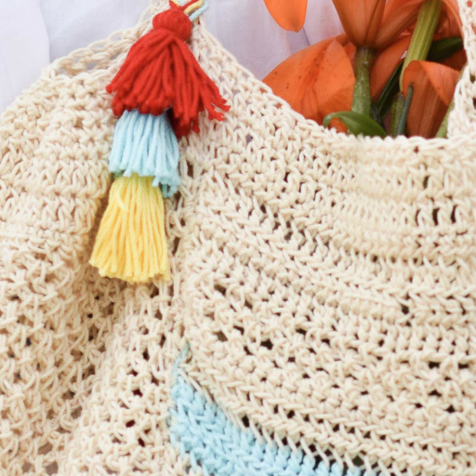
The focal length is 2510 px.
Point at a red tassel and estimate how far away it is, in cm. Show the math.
Location: (167, 75)
Endpoints: (152, 19), (188, 135)
Size in pixels = √((188 - 152)² + (135 - 19)²) = 121 px
Actual size ≈ 4.9 cm
Distance = focal length · actual size / size in pixels = 2510 · 4.9 / 121 = 101.6 cm
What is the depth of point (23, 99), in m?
1.05
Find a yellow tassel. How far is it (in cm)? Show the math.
Location: (132, 231)
Endpoints: (131, 283), (134, 175)
Size in pixels = √((134 - 131)² + (283 - 175)²) = 108 px
Actual size ≈ 4.4 cm
Distance = focal length · actual size / size in pixels = 2510 · 4.4 / 108 = 102.3 cm
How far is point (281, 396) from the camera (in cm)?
103.2
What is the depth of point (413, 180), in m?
1.02
